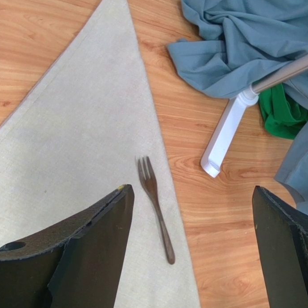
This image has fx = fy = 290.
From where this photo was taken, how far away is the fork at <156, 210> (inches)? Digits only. 17.3
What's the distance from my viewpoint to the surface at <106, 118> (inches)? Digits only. 17.0
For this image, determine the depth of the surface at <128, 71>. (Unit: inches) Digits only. 18.0
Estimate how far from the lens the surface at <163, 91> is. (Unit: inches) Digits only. 19.0
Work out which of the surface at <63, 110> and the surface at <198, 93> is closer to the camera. surface at <63, 110>
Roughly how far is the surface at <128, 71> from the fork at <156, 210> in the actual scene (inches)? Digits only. 8.6
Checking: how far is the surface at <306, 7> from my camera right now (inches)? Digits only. 17.5
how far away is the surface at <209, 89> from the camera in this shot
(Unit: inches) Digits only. 19.3
